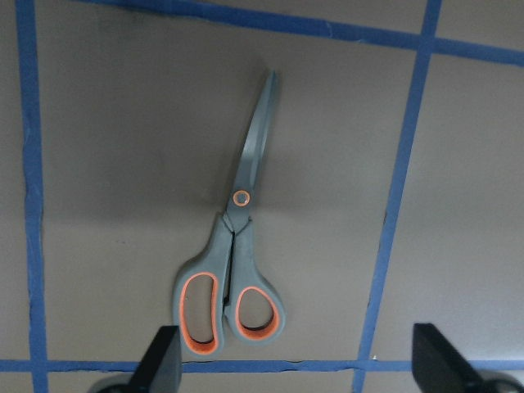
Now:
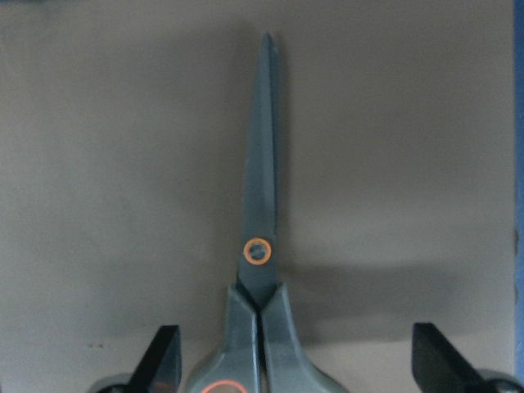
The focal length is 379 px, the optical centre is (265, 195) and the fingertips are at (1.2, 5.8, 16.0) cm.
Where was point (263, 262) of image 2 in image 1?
[243, 205]
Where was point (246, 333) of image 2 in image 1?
[224, 246]
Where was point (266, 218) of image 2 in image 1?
[250, 181]
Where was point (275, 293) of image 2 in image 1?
[246, 225]
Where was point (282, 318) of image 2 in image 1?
[247, 241]
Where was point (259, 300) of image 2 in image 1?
[235, 227]
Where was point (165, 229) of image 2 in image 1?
[184, 174]
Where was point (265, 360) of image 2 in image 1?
[232, 265]
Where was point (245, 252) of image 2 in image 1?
[233, 197]
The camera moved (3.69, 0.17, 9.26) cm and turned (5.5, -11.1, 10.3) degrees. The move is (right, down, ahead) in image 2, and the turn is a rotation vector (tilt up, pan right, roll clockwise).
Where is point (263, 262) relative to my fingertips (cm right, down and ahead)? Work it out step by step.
Match in image 1: (243, 205)
Lens distortion: small
Corrected for the turn = (243, 205) rotated by (-5.5, 11.1, -10.3) degrees = (322, 239)
Parallax in x = 322 - 263 = 59 px
Pixels from centre = 322 - 265 = 57 px
Depth = (focal length · move right - pixels from centre · move ahead) / parallax = (379 · 3.69 - 57 · 9.26) / 59 = (1398.51 - 527.82) / 59 = 870.69 / 59 = 14.8 cm
Right of the camera = (x - centre x) · depth / focal length = (263 - 265) · 14.8 / 379 = -0.1 cm
Down from the camera = (y - centre y) · depth / focal length = (262 - 195) · 14.8 / 379 = 2.6 cm
Offset = (right, down, depth) - fingertips = (-0.1, 2.6, 14.8) - (1.2, 5.8, 16.0) = (-1.3, -3.2, -1.2) cm
Is that point where the fingertips would close? no
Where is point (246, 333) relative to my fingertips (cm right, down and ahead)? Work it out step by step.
Match in image 1: (224, 246)
Lens distortion: small
Corrected for the turn = (224, 246) rotated by (-5.5, 11.1, -10.3) degrees = (311, 284)
Parallax in x = 311 - 246 = 65 px
Pixels from centre = 311 - 265 = 46 px
Depth = (focal length · move right - pixels from centre · move ahead) / parallax = (379 · 3.69 - 46 · 9.26) / 65 = (1398.51 - 425.96) / 65 = 972.55 / 65 = 15.0 cm
Right of the camera = (x - centre x) · depth / focal length = (246 - 265) · 15.0 / 379 = -0.8 cm
Down from the camera = (y - centre y) · depth / focal length = (333 - 195) · 15.0 / 379 = 5.5 cm
Offset = (right, down, depth) - fingertips = (-0.8, 5.5, 15.0) - (1.2, 5.8, 16.0) = (-2.0, -0.3, -1.0) cm
Is that point where the fingertips would close? yes
